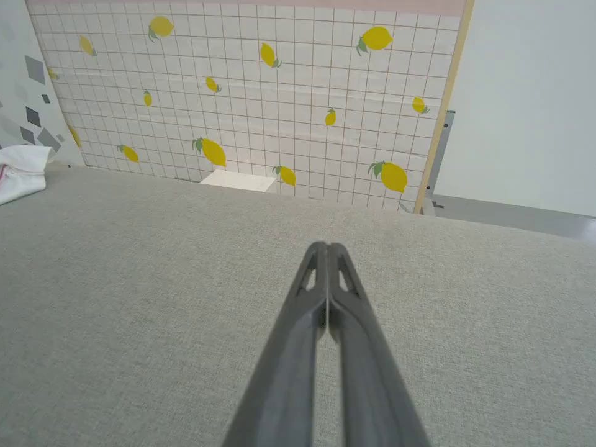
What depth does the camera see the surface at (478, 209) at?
roughly 105.5 cm

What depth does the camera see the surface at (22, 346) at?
roughly 25.1 cm

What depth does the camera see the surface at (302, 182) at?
roughly 101.0 cm

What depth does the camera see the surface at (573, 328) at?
roughly 26.1 cm

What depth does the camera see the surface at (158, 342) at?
roughly 25.2 cm

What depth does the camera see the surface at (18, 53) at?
roughly 103.0 cm

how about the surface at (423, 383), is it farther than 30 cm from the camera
no

